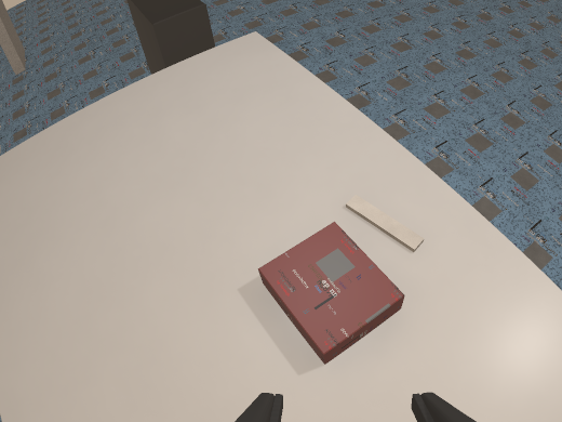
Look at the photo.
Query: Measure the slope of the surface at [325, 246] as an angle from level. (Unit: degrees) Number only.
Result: 0
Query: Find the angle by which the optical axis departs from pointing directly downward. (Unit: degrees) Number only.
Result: 38
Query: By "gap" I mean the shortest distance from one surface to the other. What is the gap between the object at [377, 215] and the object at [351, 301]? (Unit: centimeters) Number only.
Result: 3.6
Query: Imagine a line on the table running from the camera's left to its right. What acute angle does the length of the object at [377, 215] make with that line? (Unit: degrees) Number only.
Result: 46
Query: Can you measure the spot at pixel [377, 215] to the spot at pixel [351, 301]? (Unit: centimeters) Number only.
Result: 11.0
